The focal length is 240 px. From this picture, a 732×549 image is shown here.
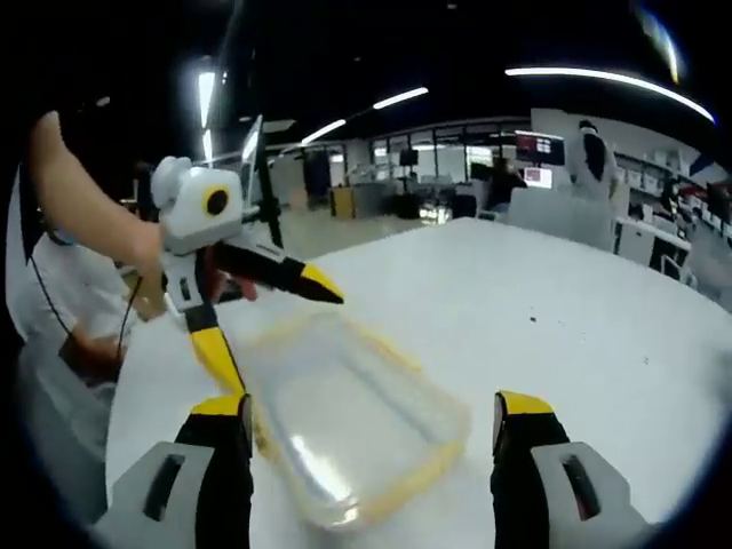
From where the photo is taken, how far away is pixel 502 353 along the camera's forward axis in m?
0.244

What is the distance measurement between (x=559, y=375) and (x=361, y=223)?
14.898 ft

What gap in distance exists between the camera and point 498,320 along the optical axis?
0.303m

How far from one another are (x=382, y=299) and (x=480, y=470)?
295 mm

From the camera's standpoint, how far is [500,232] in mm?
721

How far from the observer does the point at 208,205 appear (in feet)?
0.516

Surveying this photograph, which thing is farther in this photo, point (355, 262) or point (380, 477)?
point (355, 262)

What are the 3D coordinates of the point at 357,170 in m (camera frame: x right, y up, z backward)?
(-0.279, 2.530, -5.092)

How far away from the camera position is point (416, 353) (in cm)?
26.7

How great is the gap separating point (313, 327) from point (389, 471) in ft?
0.743

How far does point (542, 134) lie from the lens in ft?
6.289

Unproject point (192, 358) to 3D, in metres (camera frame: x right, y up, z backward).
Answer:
(-0.257, -0.111, -0.270)

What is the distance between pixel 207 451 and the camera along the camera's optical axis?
51 millimetres

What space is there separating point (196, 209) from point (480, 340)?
0.330 m

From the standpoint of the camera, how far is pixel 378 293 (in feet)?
1.352

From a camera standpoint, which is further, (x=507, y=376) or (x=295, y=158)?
(x=295, y=158)

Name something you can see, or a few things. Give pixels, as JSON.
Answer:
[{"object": "white shirt", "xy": [52, 315]}]

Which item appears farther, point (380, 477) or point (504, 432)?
point (380, 477)
